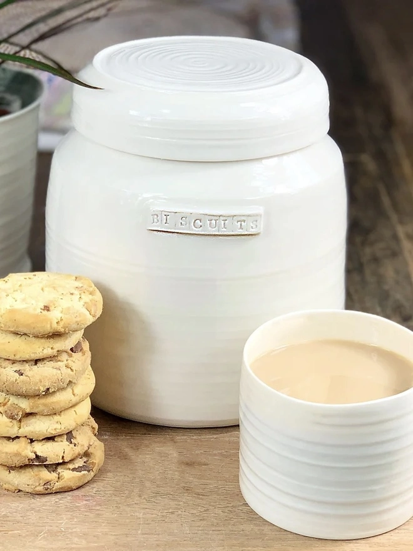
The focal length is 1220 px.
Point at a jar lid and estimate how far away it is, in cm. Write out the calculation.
Location: (201, 98)
Endpoints: (74, 96), (327, 102)
Apparent size = sqrt((327 - 74)**2 + (102 - 96)**2) = 253 px
True size ~ 13.8 cm
Distance from the camera = focal length * true size / apparent size = 1220 * 13.8 / 253 = 66.5 cm
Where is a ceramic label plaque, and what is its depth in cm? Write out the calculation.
Location: (206, 222)
Endpoints: (147, 221), (261, 223)
Apparent size = sqrt((261 - 147)**2 + (223 - 221)**2) = 114 px
True size ~ 6.1 cm
Distance from the camera = focal length * true size / apparent size = 1220 * 6.1 / 114 = 65.3 cm
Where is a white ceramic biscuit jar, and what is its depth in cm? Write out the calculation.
Location: (196, 215)
Endpoints: (165, 421), (221, 39)
Apparent size = sqrt((221 - 165)**2 + (421 - 39)**2) = 386 px
True size ~ 21.3 cm
Distance from the camera = focal length * true size / apparent size = 1220 * 21.3 / 386 = 67.3 cm
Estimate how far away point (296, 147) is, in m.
0.673
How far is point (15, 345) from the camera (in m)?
0.628
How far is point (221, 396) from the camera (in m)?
0.704
